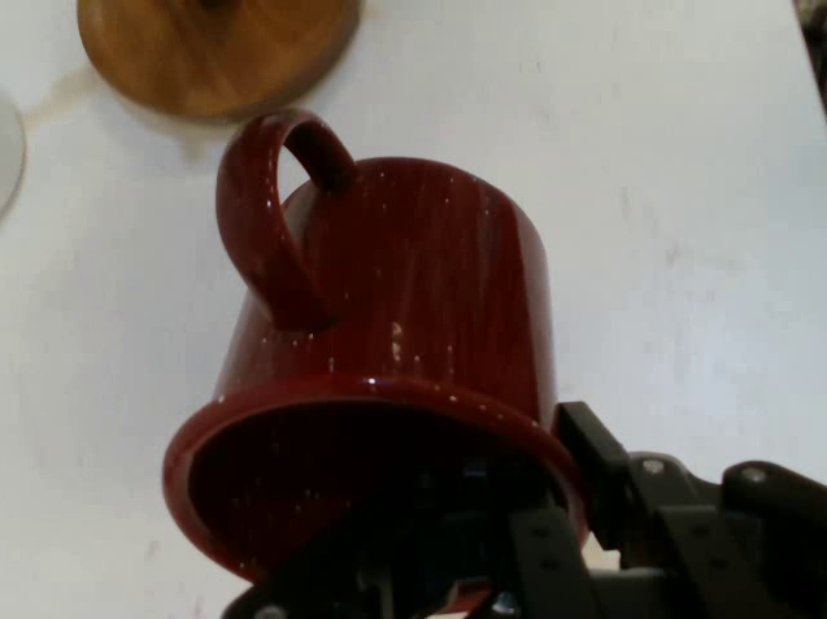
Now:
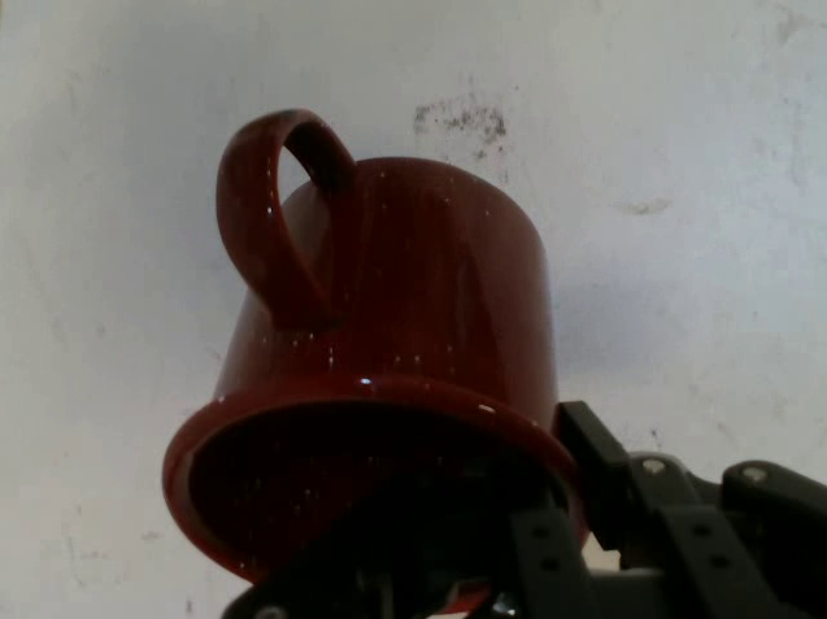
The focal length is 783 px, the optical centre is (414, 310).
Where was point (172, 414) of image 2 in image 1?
[135, 543]
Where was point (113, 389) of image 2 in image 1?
[84, 516]
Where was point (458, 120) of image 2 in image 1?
hidden
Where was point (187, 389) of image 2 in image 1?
[152, 520]
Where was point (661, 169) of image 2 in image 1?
[576, 354]
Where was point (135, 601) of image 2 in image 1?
out of view
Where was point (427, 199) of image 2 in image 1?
moved
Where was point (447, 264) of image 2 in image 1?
moved
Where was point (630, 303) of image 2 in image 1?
hidden
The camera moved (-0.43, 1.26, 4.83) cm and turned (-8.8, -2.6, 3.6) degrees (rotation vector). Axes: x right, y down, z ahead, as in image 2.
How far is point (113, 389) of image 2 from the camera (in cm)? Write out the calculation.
Match in image 1: (84, 516)
Lens distortion: small
Corrected for the turn = (84, 516) rotated by (8.8, 2.6, -3.6) degrees = (143, 407)
Disparity in x = 143 - 113 = 30 px
Pixels from centre = 143 - 414 = -271 px
Depth = (focal length * move right - pixels from centre * move ahead) / disparity = (783 * (-0.43) - (-271) * 4.83) / 30 = (-336.69 - (-1308.93)) / 30 = 972.24 / 30 = 32.4 cm
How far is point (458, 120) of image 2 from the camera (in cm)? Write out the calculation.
Match in image 1: hidden, so can't triangulate
Depth by eye ~ 29.2 cm
